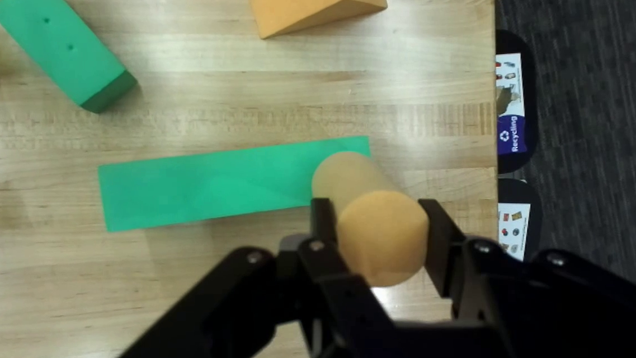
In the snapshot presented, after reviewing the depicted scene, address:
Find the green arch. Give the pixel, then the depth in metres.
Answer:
(212, 185), 0.224 metres

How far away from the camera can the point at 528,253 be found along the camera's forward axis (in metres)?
0.901

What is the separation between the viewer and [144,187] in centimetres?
21.7

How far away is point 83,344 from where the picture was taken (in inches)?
11.13

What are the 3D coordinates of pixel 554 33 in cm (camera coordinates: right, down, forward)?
(83.5, -51.2, 148.9)

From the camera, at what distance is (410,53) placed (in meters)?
0.328

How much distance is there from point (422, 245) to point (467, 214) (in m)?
0.207

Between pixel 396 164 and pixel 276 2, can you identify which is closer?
pixel 276 2

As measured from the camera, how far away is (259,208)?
229mm

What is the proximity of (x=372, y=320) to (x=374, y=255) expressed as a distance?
0.063 meters

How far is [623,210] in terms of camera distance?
1603mm

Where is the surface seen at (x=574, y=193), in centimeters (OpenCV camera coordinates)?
(94.8, 5.4, 156.0)

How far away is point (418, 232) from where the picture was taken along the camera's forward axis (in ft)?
0.499

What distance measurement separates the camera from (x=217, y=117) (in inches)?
11.73

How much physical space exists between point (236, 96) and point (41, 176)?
144 mm

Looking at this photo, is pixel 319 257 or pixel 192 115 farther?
pixel 192 115

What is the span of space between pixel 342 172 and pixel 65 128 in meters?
0.207

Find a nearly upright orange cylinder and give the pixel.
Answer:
(382, 241)

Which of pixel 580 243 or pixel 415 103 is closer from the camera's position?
pixel 415 103
